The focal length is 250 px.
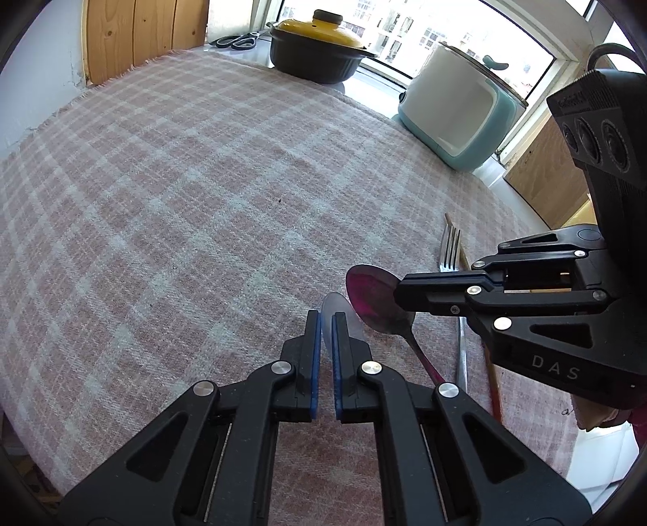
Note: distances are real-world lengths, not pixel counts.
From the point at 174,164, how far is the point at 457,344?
26.7 cm

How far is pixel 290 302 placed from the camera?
14.5 cm

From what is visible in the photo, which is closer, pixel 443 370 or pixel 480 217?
pixel 443 370

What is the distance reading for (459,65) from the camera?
20.4cm

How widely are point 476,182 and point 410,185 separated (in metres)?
0.151

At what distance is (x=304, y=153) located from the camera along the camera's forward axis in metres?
0.214

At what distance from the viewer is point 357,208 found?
0.654 ft

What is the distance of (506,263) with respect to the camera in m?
0.108

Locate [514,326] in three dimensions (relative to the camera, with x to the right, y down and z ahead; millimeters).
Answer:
(69, 26, 68)

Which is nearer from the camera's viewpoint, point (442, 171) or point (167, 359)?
point (167, 359)

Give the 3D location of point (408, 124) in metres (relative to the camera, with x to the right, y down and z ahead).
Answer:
(0.121, -0.190, 0.311)

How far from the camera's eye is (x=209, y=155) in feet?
0.599

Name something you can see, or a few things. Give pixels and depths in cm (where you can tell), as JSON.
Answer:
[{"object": "yellow lid", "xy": [317, 30]}, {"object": "clear plastic spoon", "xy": [332, 301]}, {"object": "pink-and-white checked cloth", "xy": [194, 194], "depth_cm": 16.1}, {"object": "white-and-teal appliance", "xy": [461, 117], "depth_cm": 24.3}]

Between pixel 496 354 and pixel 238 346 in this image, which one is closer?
pixel 496 354

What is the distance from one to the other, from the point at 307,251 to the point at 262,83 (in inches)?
10.55

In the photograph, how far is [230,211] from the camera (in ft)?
0.534

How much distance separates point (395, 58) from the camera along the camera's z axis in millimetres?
426

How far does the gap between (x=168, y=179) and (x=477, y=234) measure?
0.305 meters
